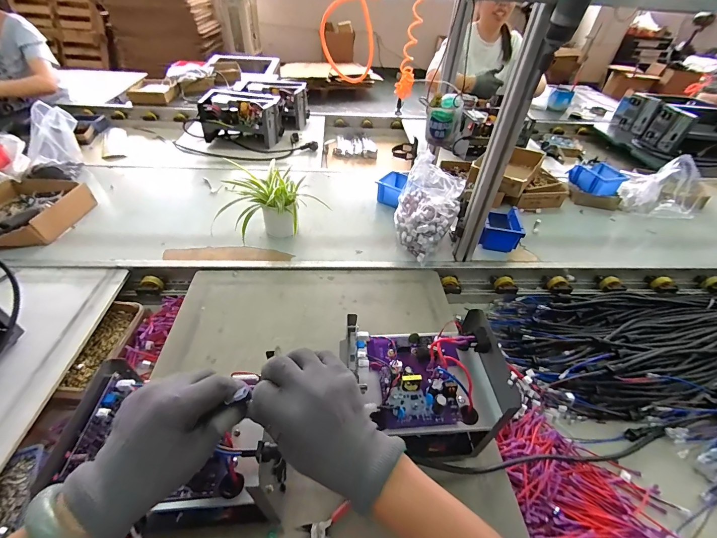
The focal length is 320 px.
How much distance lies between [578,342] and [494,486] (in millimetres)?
430

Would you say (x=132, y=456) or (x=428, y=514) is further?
(x=428, y=514)

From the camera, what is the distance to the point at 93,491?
222 millimetres

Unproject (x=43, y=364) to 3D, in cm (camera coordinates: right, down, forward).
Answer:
(-58.7, 17.8, 59.7)

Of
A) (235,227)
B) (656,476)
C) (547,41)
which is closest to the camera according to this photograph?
(547,41)

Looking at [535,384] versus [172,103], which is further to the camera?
[172,103]

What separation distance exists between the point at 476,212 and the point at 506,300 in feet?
0.814

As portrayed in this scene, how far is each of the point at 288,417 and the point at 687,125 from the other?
197.6 cm

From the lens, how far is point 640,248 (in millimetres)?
1067

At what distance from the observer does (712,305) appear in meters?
0.832

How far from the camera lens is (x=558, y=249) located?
921 mm

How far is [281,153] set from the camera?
1.320 metres

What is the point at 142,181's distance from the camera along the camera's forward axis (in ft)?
3.566

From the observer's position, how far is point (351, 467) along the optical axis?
26.0 centimetres

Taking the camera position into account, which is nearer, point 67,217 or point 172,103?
point 67,217

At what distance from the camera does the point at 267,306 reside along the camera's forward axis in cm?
72.5

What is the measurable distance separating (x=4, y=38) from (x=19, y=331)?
170.9cm

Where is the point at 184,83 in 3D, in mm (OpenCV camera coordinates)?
(-947, -1010, 1747)

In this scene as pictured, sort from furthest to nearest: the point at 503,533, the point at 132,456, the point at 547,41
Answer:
the point at 547,41, the point at 503,533, the point at 132,456

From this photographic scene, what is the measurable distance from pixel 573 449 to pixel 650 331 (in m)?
0.412

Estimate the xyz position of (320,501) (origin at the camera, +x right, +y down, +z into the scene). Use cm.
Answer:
(-5.3, 32.7, 45.0)

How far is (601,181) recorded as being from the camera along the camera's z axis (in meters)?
1.059

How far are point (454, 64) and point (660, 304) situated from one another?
2.841 ft
